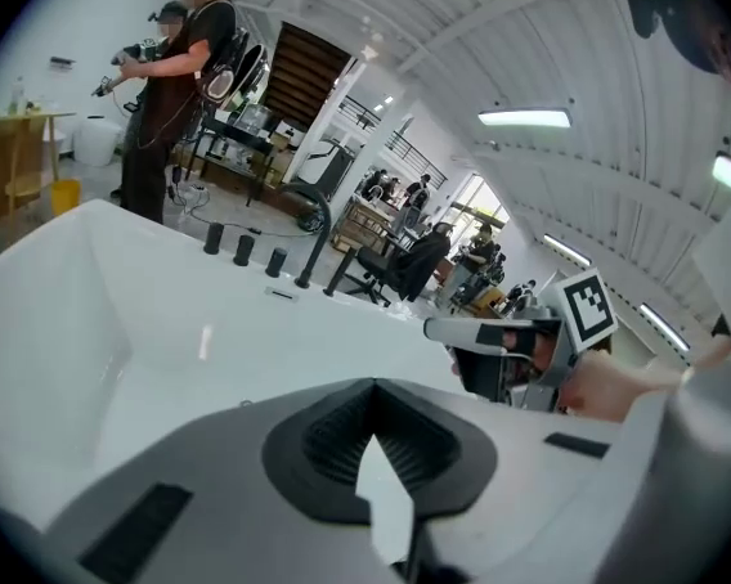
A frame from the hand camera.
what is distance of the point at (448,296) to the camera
2.96 m, roughly.

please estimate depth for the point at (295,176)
Maybe 2.64 m.

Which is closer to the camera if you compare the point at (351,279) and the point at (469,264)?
The nearer one is the point at (351,279).

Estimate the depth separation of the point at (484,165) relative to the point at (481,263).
Depth difference is 0.45 m.

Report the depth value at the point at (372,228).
It's roughly 2.57 m from the lens.

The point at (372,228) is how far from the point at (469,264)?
They're about 1.44 m apart.

